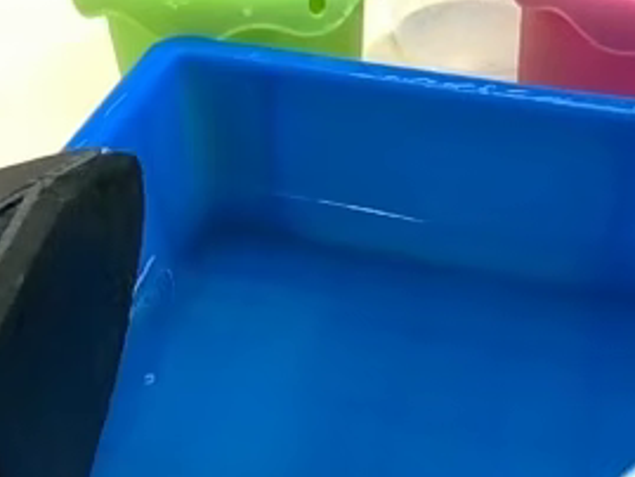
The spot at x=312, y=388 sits 0.264 metres from the camera.
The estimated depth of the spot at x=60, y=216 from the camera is 0.074 metres.
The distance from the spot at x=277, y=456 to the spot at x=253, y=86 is 0.113 metres.
